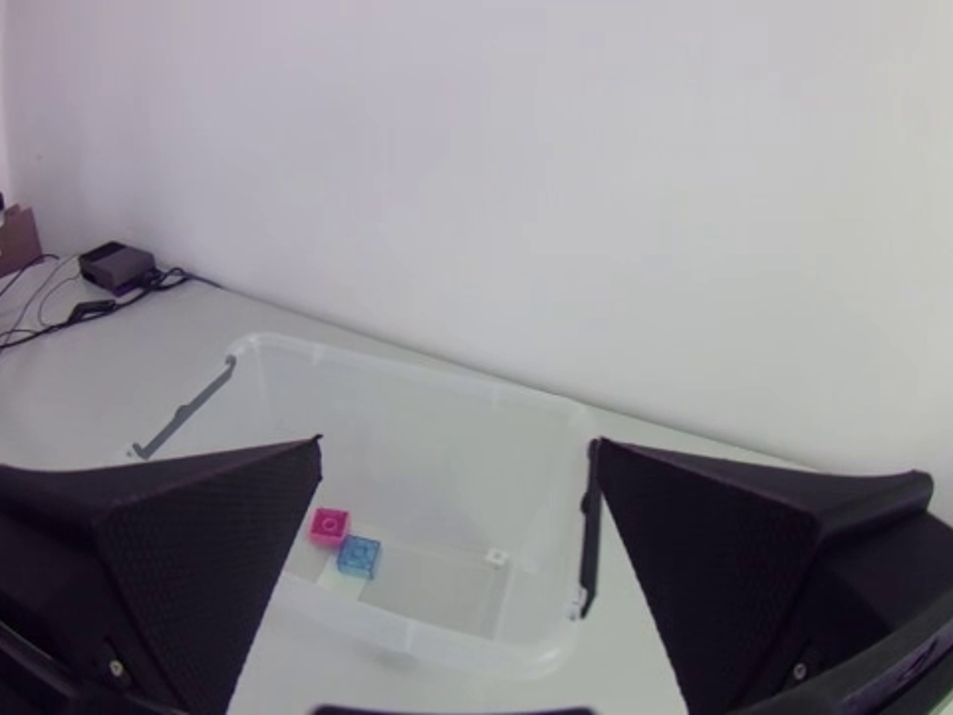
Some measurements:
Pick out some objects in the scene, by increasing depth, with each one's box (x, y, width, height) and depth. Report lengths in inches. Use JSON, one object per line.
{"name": "blue toy block", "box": [338, 534, 43, 46], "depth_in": 14.0}
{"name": "clear plastic bin", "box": [127, 334, 469, 343], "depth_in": 14.0}
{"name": "pink toy block", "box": [310, 508, 39, 40], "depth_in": 14.5}

